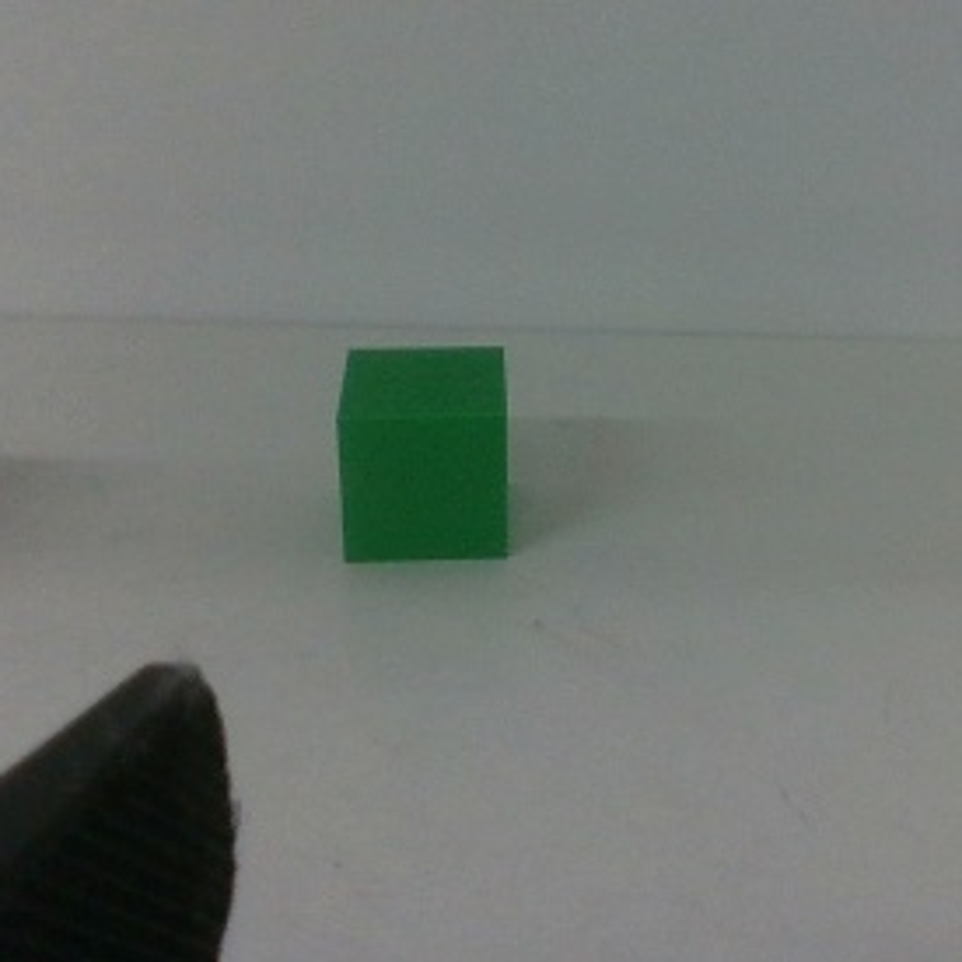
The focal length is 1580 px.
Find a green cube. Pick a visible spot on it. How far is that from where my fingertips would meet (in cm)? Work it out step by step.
Where the fingertips would meet: pixel (718, 768), depth ≈ 11.9 cm
Green cube: pixel (425, 397), depth ≈ 48.9 cm
Forward = object depth − fingertip depth = 48.9 − 11.9 = 37.0 cm
Right of the fingertips ≈ -7.0 cm
Down from the fingertips ≈ -1.6 cm
Distance = √(forward² + right² + down²) = √(37.0² + (-7.0)² + (-1.6)²) = 37.7 cm
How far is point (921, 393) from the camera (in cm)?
62.2
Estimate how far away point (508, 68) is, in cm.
62.4
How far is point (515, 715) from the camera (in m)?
0.421
